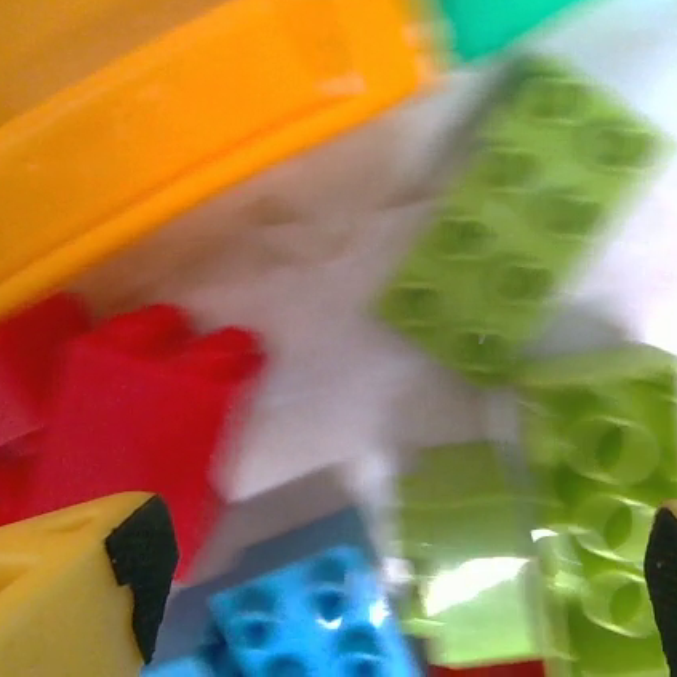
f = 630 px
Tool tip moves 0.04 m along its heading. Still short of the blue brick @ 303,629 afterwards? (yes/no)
no

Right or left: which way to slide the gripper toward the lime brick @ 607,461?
Looks like right.

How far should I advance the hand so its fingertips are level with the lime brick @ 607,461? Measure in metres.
0.026 m.

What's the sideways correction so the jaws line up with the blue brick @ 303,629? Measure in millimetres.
Approximately 21 mm left.

